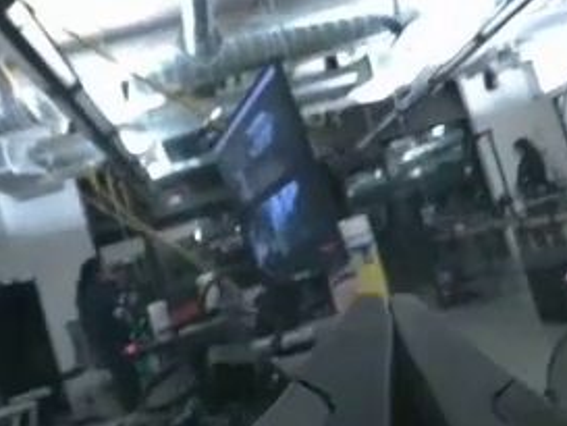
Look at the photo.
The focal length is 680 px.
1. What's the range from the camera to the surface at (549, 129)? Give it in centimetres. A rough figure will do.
494 cm
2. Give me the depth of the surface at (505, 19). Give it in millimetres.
4882 mm
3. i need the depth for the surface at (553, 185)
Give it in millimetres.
4911 mm
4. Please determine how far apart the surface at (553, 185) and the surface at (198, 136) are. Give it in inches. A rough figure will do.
104 in
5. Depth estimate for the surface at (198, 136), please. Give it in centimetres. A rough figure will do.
492 cm
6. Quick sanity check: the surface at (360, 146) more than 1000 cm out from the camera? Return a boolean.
False
